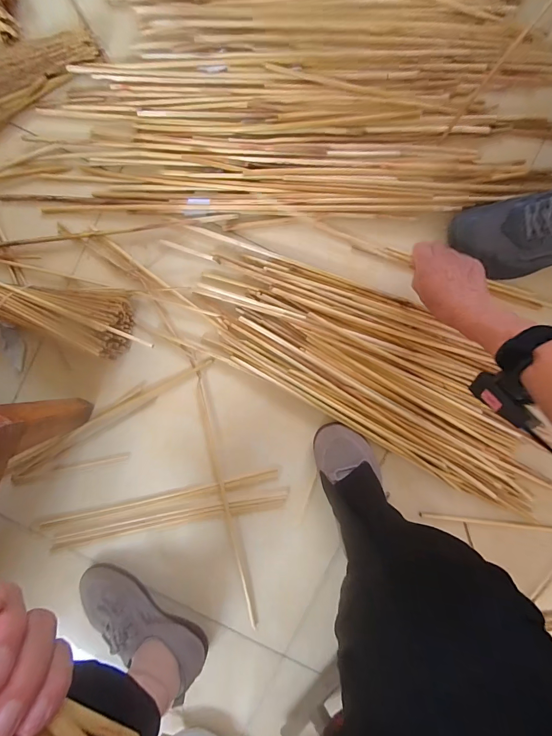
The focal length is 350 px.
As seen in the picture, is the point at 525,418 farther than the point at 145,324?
No

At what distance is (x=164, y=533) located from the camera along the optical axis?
24.63 inches

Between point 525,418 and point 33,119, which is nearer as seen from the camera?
point 525,418

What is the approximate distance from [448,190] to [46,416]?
2.225 ft

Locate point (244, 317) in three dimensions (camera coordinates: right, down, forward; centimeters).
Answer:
(-5.2, -8.1, 57.3)

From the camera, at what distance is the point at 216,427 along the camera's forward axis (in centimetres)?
58.8

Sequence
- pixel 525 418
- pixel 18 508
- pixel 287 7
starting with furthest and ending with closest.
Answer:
pixel 18 508, pixel 287 7, pixel 525 418

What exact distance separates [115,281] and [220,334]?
7.87 inches

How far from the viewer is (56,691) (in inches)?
7.01

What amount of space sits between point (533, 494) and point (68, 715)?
2.111 feet

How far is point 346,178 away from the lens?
1.835ft

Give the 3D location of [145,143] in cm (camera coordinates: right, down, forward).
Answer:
(-21.6, -36.8, 57.8)

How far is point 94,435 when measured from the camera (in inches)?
23.65

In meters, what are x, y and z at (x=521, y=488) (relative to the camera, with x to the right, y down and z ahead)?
(0.392, 0.193, 0.566)

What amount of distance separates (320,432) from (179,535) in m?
0.31

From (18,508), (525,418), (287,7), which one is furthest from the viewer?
(18,508)

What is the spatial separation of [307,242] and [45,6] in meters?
0.59

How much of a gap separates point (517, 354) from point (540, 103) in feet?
1.73

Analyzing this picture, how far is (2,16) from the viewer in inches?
21.85

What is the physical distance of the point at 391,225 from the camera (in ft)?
1.88

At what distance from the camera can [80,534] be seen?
60.5cm

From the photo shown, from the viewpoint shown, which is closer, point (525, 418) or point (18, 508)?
point (525, 418)

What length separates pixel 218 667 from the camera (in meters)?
0.65
